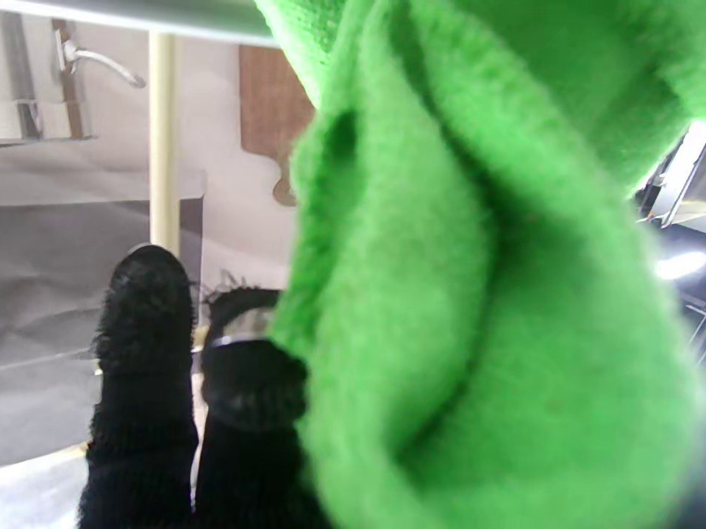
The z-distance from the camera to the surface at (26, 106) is 35.7 centimeters.
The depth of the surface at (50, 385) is 44.7 centimeters.
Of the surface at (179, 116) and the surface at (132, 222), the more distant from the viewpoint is the surface at (132, 222).
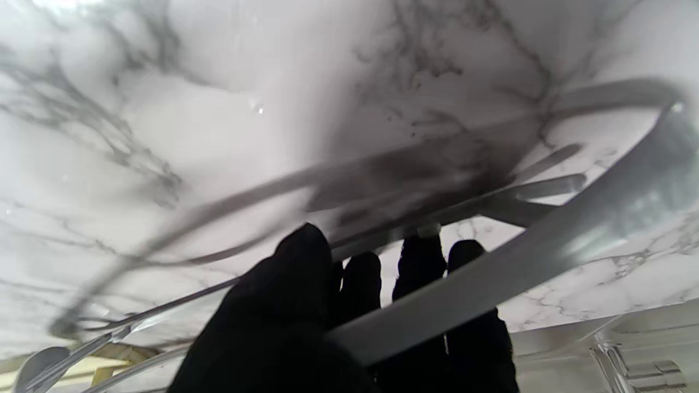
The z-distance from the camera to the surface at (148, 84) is 8.2 centimeters.
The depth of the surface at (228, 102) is 8.8 centimeters.
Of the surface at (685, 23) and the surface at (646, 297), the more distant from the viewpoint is the surface at (646, 297).
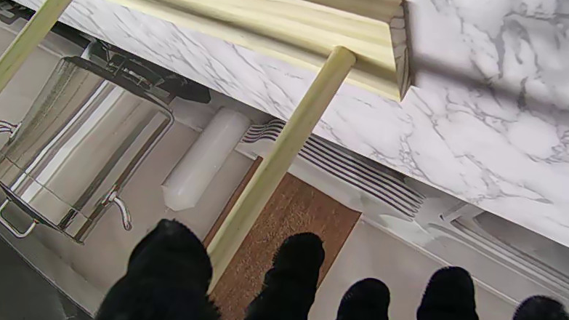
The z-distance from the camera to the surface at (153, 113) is 63.2 centimeters.
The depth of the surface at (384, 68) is 23.7 centimeters.
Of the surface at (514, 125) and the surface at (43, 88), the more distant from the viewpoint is the surface at (43, 88).
